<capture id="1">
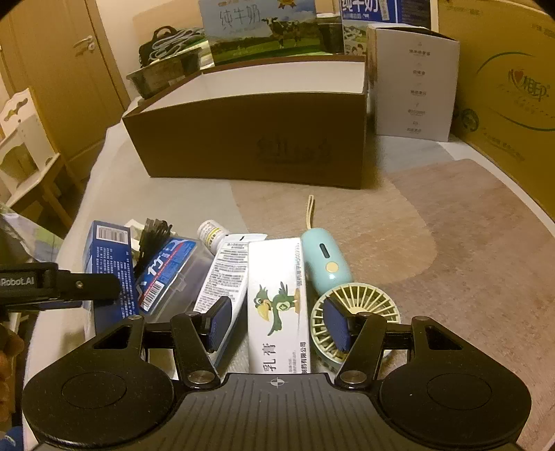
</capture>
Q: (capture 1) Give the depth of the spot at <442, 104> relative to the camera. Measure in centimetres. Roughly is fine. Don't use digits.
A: thirty centimetres
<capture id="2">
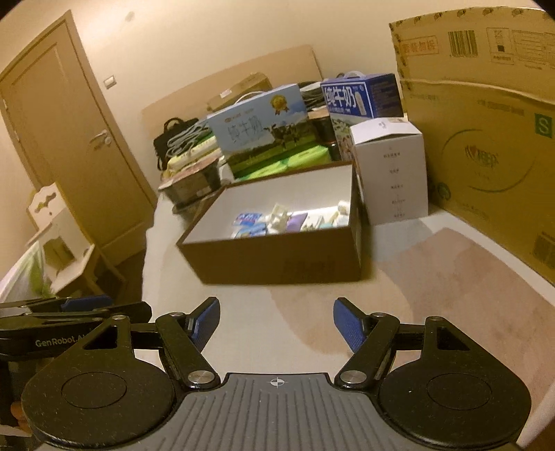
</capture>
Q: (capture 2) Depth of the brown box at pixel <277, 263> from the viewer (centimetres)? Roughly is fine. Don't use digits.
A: forty-four centimetres
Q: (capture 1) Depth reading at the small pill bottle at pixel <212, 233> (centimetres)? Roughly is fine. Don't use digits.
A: twenty-five centimetres
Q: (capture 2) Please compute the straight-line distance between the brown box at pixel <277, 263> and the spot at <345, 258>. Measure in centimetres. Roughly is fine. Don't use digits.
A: twelve centimetres
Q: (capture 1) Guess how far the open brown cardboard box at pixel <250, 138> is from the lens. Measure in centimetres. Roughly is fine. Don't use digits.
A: twenty-nine centimetres
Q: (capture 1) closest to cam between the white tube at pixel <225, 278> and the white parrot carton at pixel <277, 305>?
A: the white parrot carton
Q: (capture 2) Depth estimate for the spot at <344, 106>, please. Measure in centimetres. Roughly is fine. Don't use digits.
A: fifty-nine centimetres
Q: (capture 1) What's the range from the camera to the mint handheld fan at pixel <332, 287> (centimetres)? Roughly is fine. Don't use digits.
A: nineteen centimetres
